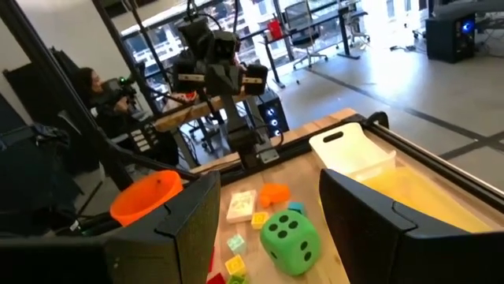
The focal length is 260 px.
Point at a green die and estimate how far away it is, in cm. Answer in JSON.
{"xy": [289, 235], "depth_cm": 42.4}
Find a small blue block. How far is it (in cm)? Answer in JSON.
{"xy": [298, 205], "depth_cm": 54.8}
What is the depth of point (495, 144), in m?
1.686
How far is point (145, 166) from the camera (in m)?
0.720
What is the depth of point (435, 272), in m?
0.050
